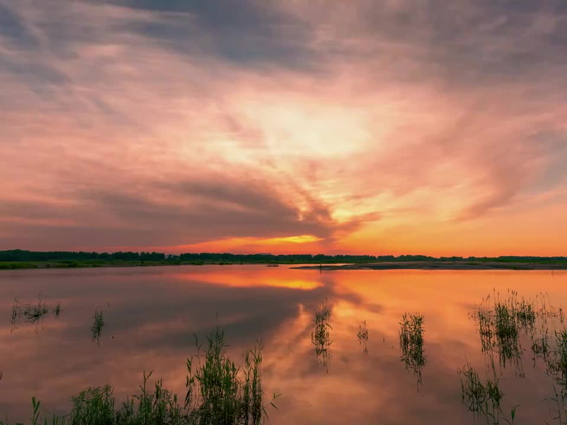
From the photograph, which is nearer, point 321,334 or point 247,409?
point 247,409

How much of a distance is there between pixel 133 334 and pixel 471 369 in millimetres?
21205

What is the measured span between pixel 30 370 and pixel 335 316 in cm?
2134

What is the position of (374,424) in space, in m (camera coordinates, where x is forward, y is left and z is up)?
(10.64, -2.94, -6.88)

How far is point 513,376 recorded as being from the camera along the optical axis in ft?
46.6

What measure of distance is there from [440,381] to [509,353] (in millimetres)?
6312

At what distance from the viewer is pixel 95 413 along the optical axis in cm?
998

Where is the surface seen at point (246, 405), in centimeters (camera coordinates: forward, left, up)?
(1145, 124, -666)

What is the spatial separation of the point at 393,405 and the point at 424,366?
5040 millimetres

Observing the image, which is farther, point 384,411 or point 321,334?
point 321,334

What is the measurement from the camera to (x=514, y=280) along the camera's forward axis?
58664 mm

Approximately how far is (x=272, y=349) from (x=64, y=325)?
18.3 metres

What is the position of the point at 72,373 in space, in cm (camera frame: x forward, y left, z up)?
(1600, 992, -763)

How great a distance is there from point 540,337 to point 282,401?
59.5 feet

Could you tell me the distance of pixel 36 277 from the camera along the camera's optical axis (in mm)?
79722

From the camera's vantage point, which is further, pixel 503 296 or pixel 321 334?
pixel 503 296

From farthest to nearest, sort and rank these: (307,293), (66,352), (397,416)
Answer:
1. (307,293)
2. (66,352)
3. (397,416)

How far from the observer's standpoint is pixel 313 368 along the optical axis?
1624cm

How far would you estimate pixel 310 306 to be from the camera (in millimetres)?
35149

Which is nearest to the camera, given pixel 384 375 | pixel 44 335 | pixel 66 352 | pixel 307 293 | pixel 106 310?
pixel 384 375

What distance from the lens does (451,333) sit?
22248mm

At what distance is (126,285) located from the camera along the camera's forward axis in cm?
5979

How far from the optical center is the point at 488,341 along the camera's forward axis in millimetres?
19871
